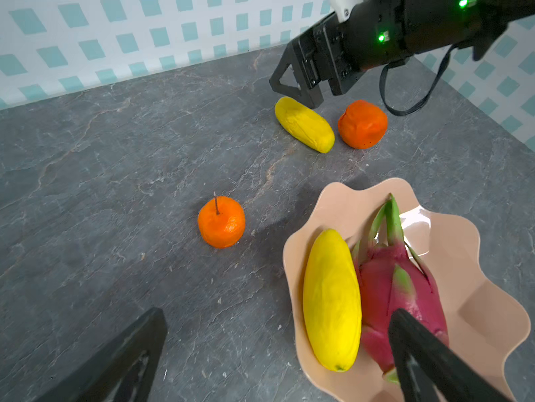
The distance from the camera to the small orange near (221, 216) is 10.8 inches.
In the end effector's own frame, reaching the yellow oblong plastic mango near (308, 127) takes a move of 2.4 inches to the right, 0.6 inches up and 12.4 inches forward.
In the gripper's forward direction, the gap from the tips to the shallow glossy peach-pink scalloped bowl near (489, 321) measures 3.7 inches.
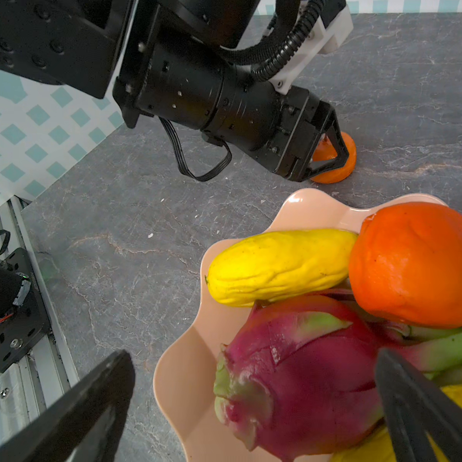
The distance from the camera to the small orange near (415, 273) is 5.5 inches.
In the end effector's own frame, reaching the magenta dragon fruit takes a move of 1.0 inches to the right, 2.1 inches down and 0.8 inches forward.
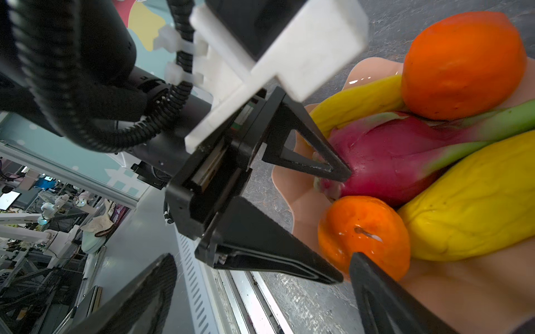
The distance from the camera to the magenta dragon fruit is 5.8 inches.
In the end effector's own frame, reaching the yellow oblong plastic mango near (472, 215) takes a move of 5.3 inches to the right, 0.2 inches up and 1.1 inches forward.
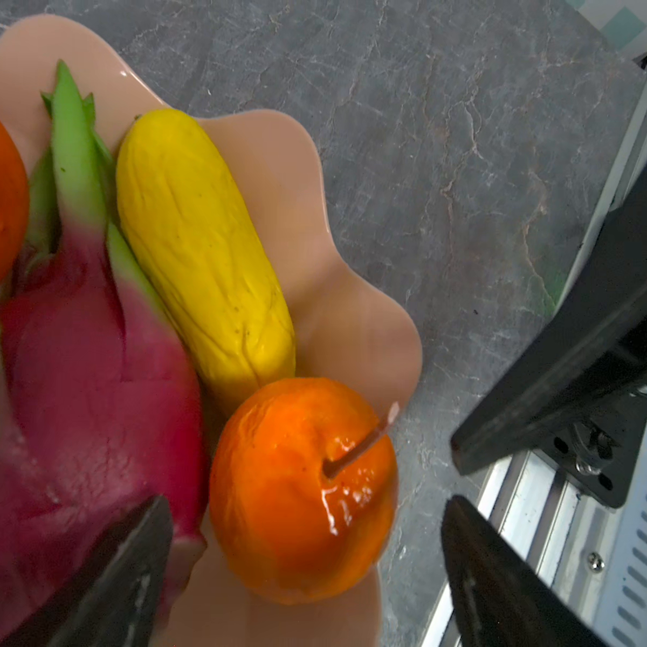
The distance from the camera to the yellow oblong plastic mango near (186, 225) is 5.1 inches.
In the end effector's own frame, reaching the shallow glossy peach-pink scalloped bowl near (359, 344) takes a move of 1.0 inches to the right, 0.3 inches up and 2.8 inches forward.
